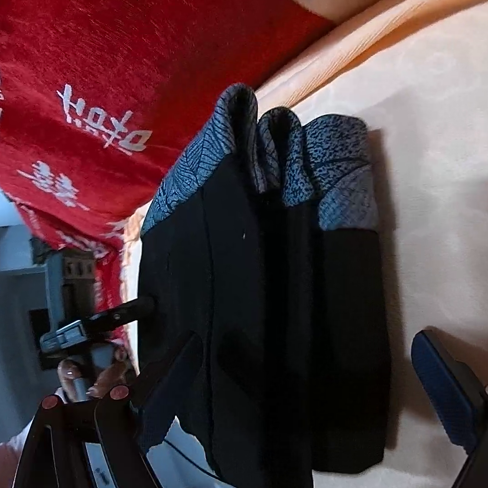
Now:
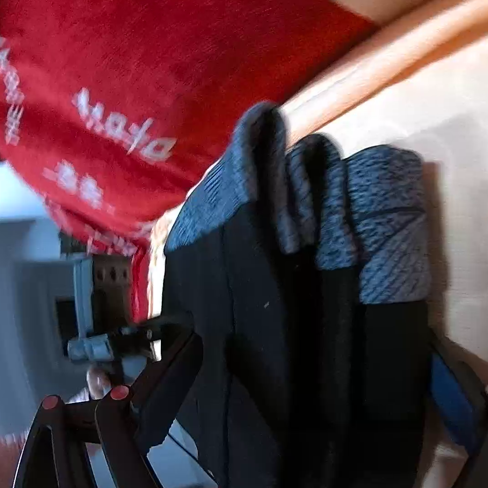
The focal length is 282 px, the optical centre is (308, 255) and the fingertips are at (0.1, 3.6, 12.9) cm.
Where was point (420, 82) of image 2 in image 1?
[368, 67]
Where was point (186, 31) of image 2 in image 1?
[171, 30]
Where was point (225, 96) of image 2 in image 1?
[199, 91]
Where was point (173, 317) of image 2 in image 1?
[143, 298]
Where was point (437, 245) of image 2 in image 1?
[384, 195]
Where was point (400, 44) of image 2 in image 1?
[352, 36]
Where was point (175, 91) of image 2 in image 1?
[155, 84]
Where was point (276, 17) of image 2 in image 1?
[249, 19]
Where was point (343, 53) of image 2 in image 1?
[303, 49]
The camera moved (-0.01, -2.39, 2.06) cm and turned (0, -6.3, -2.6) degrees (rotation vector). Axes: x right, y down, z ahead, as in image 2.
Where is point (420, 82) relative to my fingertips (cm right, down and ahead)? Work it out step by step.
Same point in image 1: (368, 67)
Lens distortion: too large to triangulate
Depth ~ 11.5 cm
Right of the camera ~ 5.7 cm
Down from the camera ~ -8.8 cm
Offset = (right, down, depth) - fingertips = (5.7, -8.8, 11.5) - (0.1, 3.6, 12.9) = (5.6, -12.4, -1.4) cm
Between the fingers? no
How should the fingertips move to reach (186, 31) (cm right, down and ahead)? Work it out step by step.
Same point in image 1: (171, 30)
Lens distortion: too large to triangulate
Depth ~ 11.6 cm
Right of the camera ~ -7.3 cm
Down from the camera ~ -13.4 cm
Offset = (right, down, depth) - fingertips = (-7.3, -13.4, 11.6) - (0.1, 3.6, 12.9) = (-7.4, -17.0, -1.3) cm
Between the fingers? no
